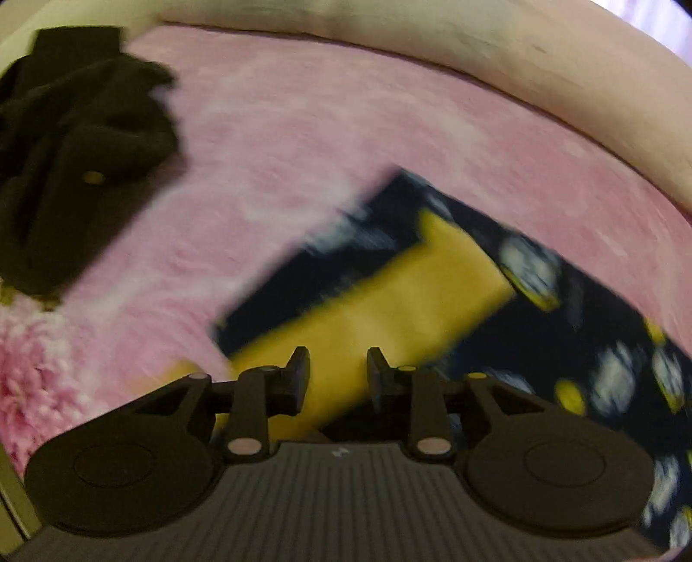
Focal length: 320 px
Find which of the spot at pixel (437,95) and the spot at pixel (295,178) lies farther from the camera.
1: the spot at pixel (437,95)
2: the spot at pixel (295,178)
1
Where along the depth axis is the pink rose blanket at (303,151), counting from the camera?
1: 11.3 inches
2: 21.5 inches
1
In this picture, how far from the camera is the cream bedcover roll at (519,56)?
1: 11.3 inches
2: 6.2 inches
3: 3.5 inches
1
Which lies at the greater depth: the spot at pixel (248,148) or the spot at pixel (306,537)?
1: the spot at pixel (248,148)
2: the spot at pixel (306,537)
1
Measure the straight-line distance from the cream bedcover roll at (519,56) to the pink rose blanket at (303,151).
1: 12.1 inches
2: 3.4 inches
3: 1.8 inches
4: 6.5 inches
1
